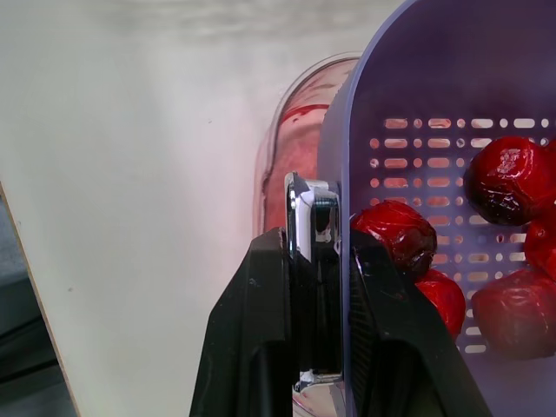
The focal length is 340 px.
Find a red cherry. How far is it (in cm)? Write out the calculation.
Location: (408, 236)
Edge pixels: (371, 207), (431, 261)
Span in the image = √((431 - 371)² + (261 - 207)²) = 81 px
Actual span ≈ 2.9 cm
Distance from the camera = focal length · actual span / span in the image = 340 · 2.9 / 81 = 12.2 cm
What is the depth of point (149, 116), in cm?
18.8
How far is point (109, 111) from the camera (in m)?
0.184
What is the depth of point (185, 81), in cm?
19.1
